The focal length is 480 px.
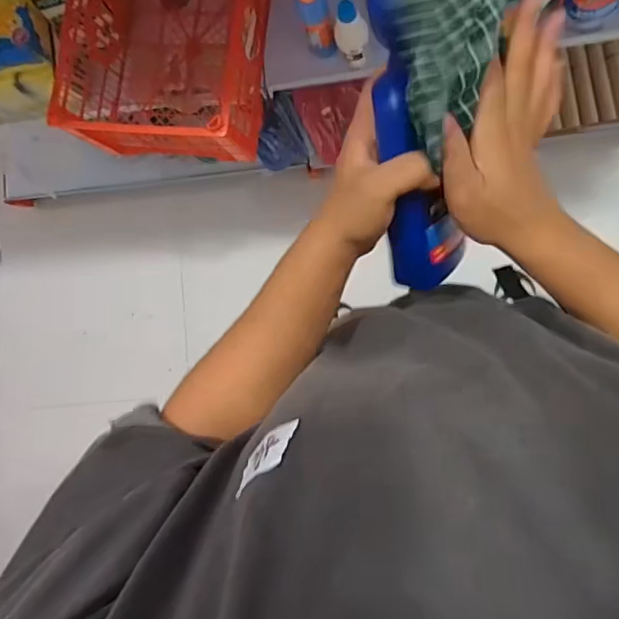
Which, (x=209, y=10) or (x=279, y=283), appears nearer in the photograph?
(x=279, y=283)

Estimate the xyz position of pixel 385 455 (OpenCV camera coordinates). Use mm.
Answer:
(34, 60, 216)

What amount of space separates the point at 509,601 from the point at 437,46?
242 mm

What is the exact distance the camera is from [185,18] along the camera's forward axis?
2.651ft

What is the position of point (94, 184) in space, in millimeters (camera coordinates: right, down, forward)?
(-473, -289, 1080)

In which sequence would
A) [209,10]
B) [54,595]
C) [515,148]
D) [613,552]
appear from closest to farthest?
[613,552] → [54,595] → [515,148] → [209,10]

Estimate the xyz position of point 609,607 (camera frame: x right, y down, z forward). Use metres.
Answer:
(0.095, 0.091, 0.159)

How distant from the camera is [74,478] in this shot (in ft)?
0.977

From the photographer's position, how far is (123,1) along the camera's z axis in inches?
31.75

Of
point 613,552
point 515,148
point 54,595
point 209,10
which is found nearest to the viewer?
point 613,552

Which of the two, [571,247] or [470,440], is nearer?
[470,440]

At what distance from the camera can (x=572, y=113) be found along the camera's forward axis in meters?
1.056

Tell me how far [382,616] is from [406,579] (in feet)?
0.048

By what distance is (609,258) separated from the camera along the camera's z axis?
30.2cm

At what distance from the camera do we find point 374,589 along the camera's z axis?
179 mm

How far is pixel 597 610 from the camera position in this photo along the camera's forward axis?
6.30 inches

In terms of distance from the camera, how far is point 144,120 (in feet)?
2.665

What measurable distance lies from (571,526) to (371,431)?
0.278ft

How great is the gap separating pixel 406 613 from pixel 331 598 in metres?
0.025

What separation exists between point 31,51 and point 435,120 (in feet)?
2.697

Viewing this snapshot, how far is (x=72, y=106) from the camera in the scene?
0.744 m

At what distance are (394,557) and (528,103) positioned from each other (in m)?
0.273
